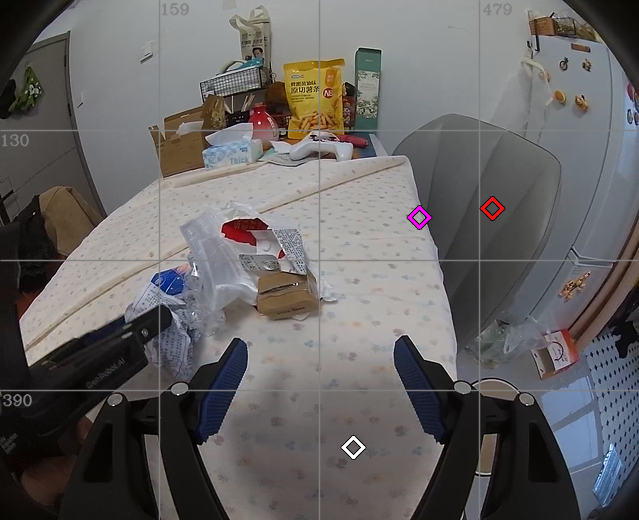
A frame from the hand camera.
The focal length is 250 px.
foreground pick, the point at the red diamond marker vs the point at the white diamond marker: point at the white diamond marker
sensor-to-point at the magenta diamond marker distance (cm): 36
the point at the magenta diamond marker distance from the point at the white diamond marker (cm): 34
